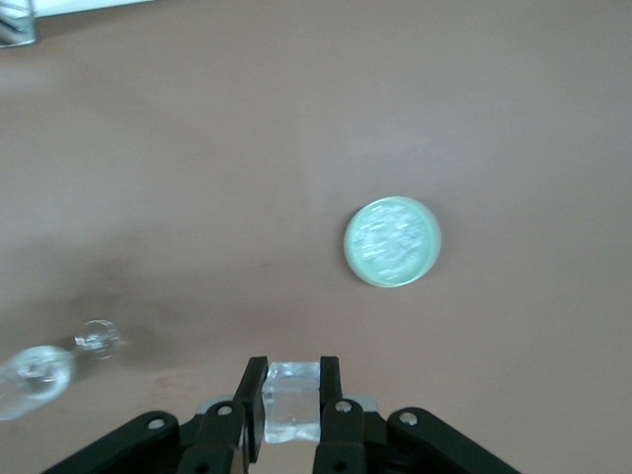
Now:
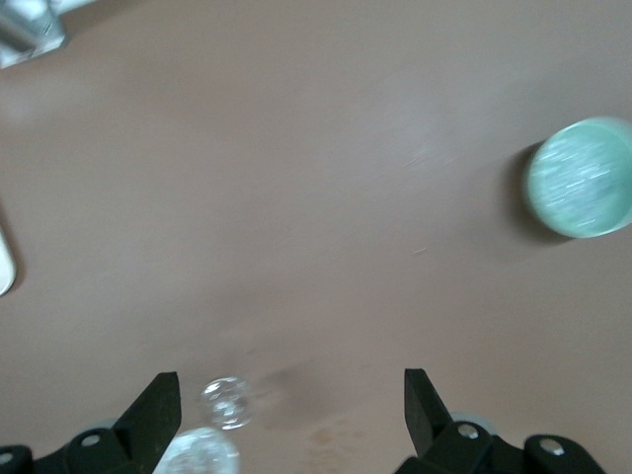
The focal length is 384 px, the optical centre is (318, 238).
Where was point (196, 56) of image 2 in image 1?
[129, 76]
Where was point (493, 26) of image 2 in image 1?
[360, 105]
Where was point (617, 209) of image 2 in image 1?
[410, 270]
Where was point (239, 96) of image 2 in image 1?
[155, 113]
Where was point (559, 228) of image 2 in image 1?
[365, 273]
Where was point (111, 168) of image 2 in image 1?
[50, 144]
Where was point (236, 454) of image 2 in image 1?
[97, 378]
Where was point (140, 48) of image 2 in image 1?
[90, 60]
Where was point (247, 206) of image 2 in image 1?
[144, 198]
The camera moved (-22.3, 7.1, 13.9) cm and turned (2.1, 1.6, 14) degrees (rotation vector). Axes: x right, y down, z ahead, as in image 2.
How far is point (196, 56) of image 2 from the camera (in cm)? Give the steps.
Match in image 1: (129, 76)
Lens distortion: small
Without the rotation = (129, 76) rotated by (-2.1, -1.6, -14) degrees = (86, 141)
Disparity in x = 86 - 196 = -110 px
Pixels from centre = 86 - 318 = -232 px
Depth = (focal length · move right - pixels from centre · move ahead) / disparity = (384 · (-22.3) - (-232) · 13.9) / (-110) = (-8563.2 - (-3224.8)) / (-110) = -5338.4 / (-110) = 48.5 cm
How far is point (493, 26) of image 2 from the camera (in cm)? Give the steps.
Match in image 1: (360, 105)
Lens distortion: small
Without the rotation = (360, 105) rotated by (-2.1, -1.6, -14) degrees = (318, 116)
Disparity in x = 318 - 493 = -175 px
Pixels from centre = 318 - 318 = 0 px
Depth = (focal length · move right - pixels from centre · move ahead) / disparity = (384 · (-22.3) - 0 · 13.9) / (-175) = (-8563.2 - 0) / (-175) = -8563.2 / (-175) = 48.9 cm
